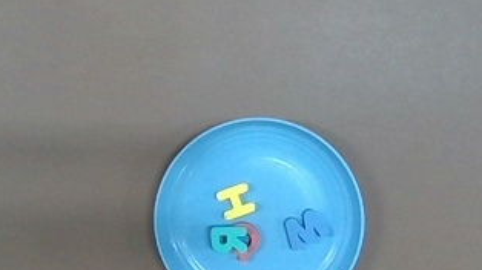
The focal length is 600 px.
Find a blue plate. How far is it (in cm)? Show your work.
Position in the image: (258, 204)
Endpoints: (154, 220), (364, 220)
Size in the image = 364 − 154 = 210 px
Real size ≈ 19.8 cm
Distance from the camera = focal length × real size ÷ size in the image = 600 × 19.8 ÷ 210 = 56.6 cm
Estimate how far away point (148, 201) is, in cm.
58.7
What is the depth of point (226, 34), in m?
0.569
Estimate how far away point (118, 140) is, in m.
0.584
